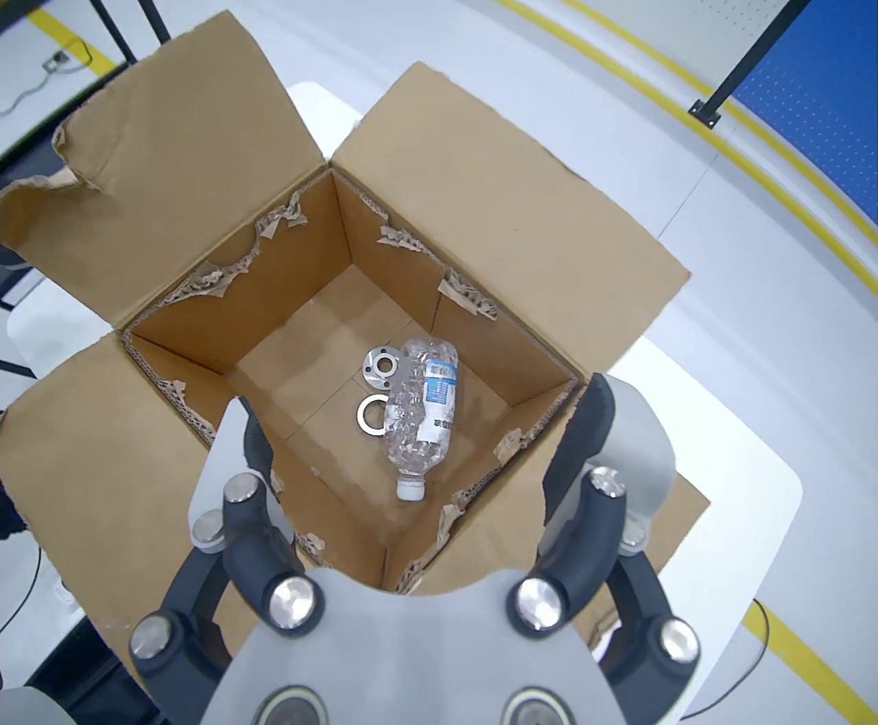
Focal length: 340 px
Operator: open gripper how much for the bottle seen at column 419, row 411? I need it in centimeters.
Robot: 7.6 centimeters
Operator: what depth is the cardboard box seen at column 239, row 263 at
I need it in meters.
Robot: 0.300 meters
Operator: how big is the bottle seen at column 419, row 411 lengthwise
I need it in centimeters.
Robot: 17.3 centimeters
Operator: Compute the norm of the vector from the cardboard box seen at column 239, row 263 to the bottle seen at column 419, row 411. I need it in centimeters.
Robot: 22.5 centimeters
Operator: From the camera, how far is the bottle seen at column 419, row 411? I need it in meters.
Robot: 0.359 meters
